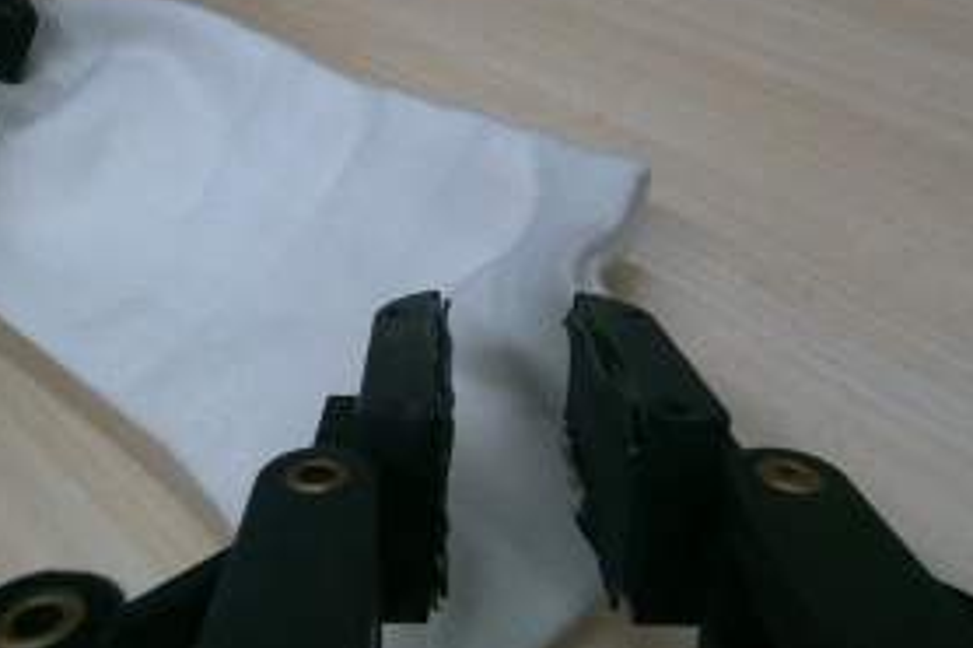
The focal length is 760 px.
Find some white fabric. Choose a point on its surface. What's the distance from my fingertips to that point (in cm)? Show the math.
Where the fingertips would meet: pixel (499, 352), depth ≈ 11.2 cm
White fabric: pixel (211, 194), depth ≈ 16.2 cm
Ahead = object depth - fingertip depth = 16.2 - 11.2 = 5.0 cm
Right of the fingertips ≈ -5.7 cm
Down from the fingertips ≈ -3.1 cm
Straight-line distance = sqrt(ahead^2 + right^2 + down^2) = sqrt(5.0^2 + (-5.7)^2 + (-3.1)^2) = 8.2 cm
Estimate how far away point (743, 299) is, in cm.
13.3
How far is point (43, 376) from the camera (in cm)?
15.4
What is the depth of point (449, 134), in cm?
13.9
